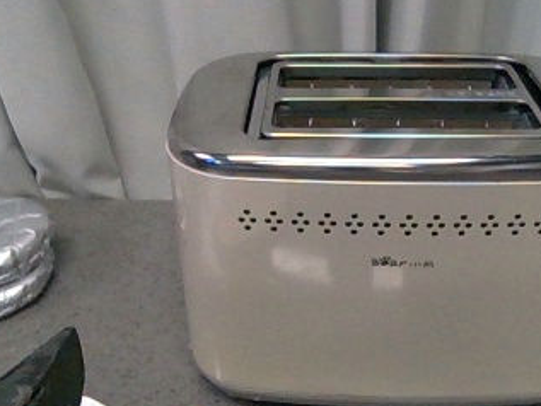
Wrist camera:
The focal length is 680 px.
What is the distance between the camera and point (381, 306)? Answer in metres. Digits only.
0.36

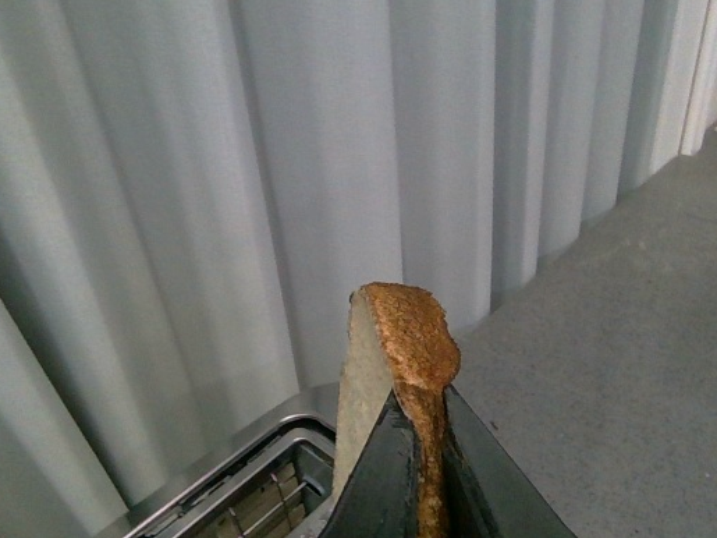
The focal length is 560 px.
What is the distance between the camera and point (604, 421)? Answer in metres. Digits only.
0.48

